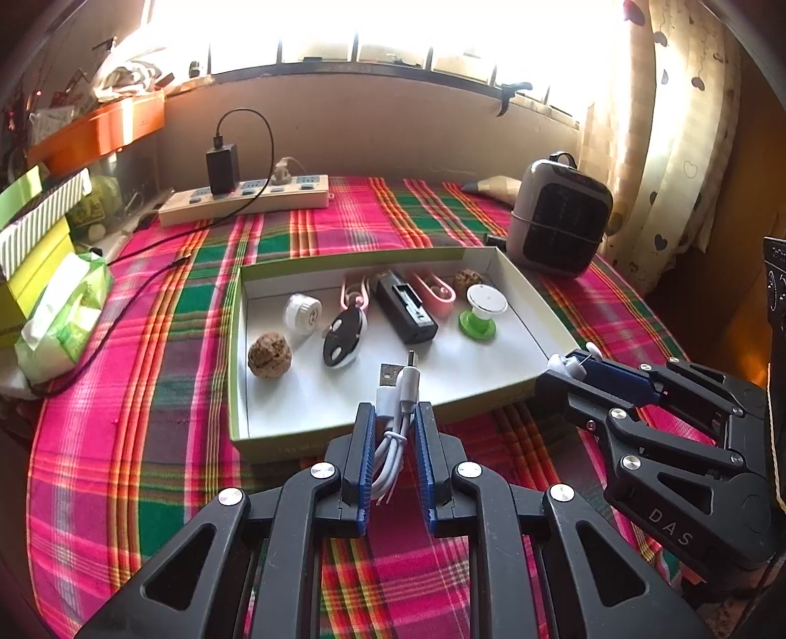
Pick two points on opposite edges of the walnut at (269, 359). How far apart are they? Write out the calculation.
Real span ≈ 2.9 cm
Endpoints: (269, 332), (269, 379)
Span in pixels = 379 - 332 = 47 px
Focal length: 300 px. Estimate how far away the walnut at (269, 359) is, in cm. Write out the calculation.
Distance from the camera = focal length × real span / span in pixels = 300 × 2.9 / 47 = 18.5 cm
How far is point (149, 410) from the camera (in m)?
0.16
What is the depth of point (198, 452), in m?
0.15
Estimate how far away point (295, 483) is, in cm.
7.2
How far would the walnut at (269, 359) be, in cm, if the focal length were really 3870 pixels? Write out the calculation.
Distance from the camera = focal length × real span / span in pixels = 3870 × 2.9 / 47 = 238.8 cm
